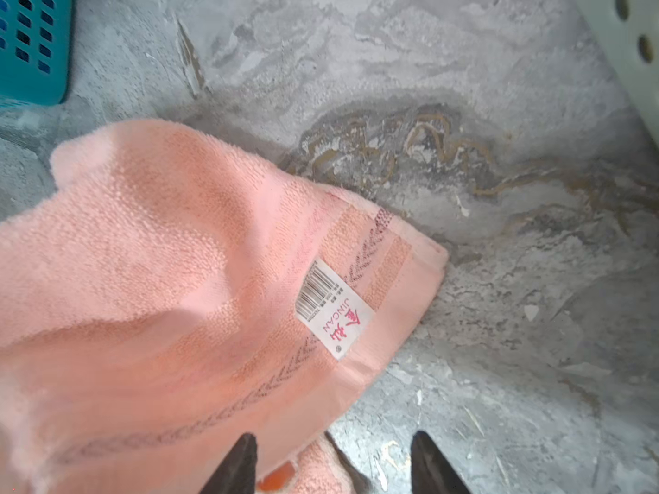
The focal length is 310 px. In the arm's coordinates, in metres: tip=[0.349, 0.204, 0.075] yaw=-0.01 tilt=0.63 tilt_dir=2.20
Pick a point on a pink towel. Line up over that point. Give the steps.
Pink towel: at (207, 221)
Going straight down, the gripper lands at: (380, 387)
Error right in the image ≈ -0.074 m
Error up in the image ≈ 0.075 m
Image right, in the arm's axes = (cos(yaw), sin(yaw)) = (cos(-0.01), sin(-0.01)) = (1.000, -0.010)
Image up, in the arm's axes = (-sin(yaw), cos(yaw)) = (0.010, 1.000)
Move = error right × image right + error up × image up = -0.074 × (1.000, -0.010) + 0.075 × (0.010, 1.000) = (-0.073, 0.076) m
Target = tip + move = (0.349, 0.204) + (-0.073, 0.076) = (0.276, 0.280) m
Distance to move = √((-0.073)² + 0.076²) = 0.105 m
Lined up already (within 0.02 m)? 0.105 ≥ 0.02, so no
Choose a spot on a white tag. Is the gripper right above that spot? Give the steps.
White tag: at (333, 311)
Going straight down, the gripper lands at: (380, 387)
Error right in the image ≈ -0.021 m
Error up in the image ≈ 0.034 m
Image right, in the arm's axes = (cos(yaw), sin(yaw)) = (cos(-0.01), sin(-0.01)) = (1.000, -0.010)
Image up, in the arm's axes = (-sin(yaw), cos(yaw)) = (0.010, 1.000)
Move = error right × image right + error up × image up = -0.021 × (1.000, -0.010) + 0.034 × (0.010, 1.000) = (-0.021, 0.034) m
Target = tip + move = (0.349, 0.204) + (-0.021, 0.034) = (0.328, 0.238) m
Distance to move = √((-0.021)² + 0.034²) = 0.040 m
Lined up (within 0.02 m)? 0.040 ≥ 0.02, so no
